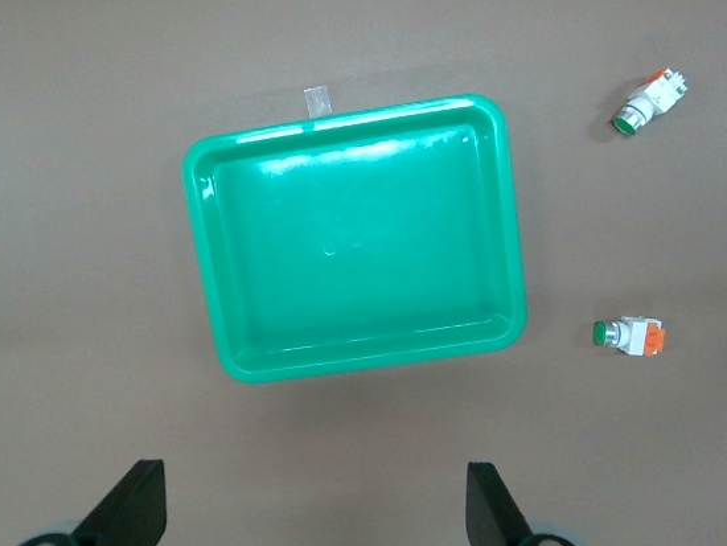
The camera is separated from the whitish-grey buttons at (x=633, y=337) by 56 cm.
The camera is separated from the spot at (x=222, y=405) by 62 cm.
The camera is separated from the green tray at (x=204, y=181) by 55 cm.
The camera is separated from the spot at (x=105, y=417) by 62 cm.
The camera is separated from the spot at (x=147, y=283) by 59 cm.
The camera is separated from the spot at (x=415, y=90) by 55 cm.
